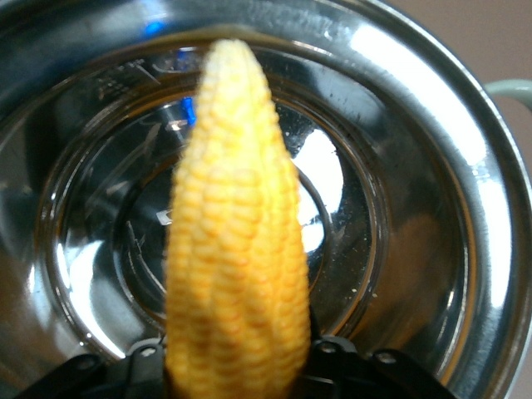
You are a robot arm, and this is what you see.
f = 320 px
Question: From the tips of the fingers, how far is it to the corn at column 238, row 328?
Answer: 7.6 centimetres.

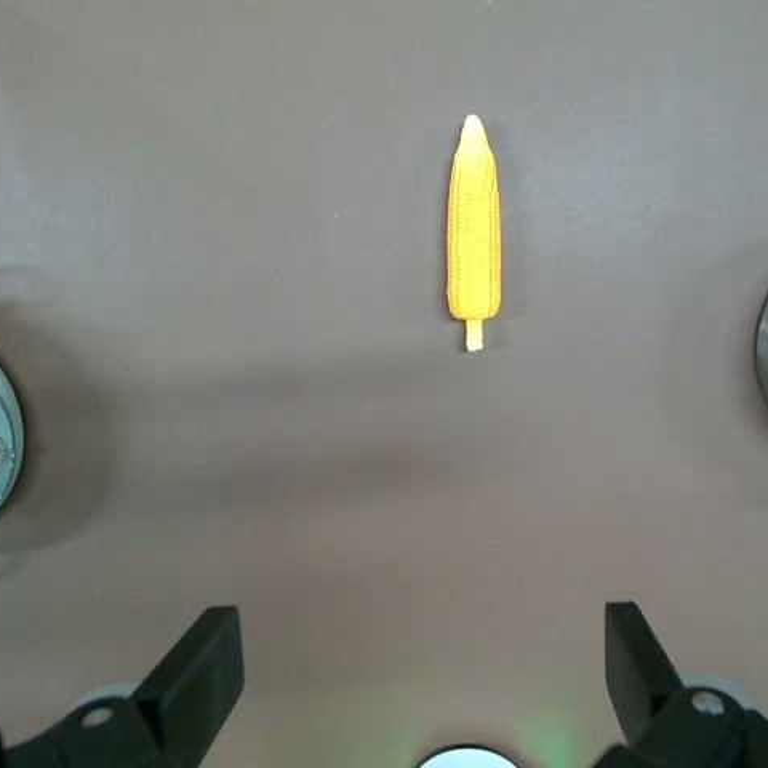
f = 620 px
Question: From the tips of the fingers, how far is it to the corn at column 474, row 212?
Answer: 43.8 centimetres.

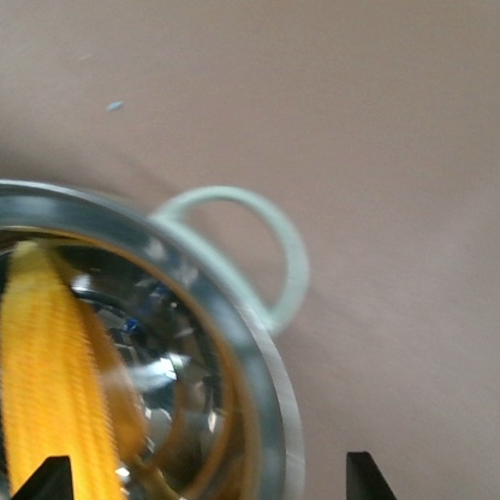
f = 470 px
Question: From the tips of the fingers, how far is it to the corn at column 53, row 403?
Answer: 9.8 centimetres.

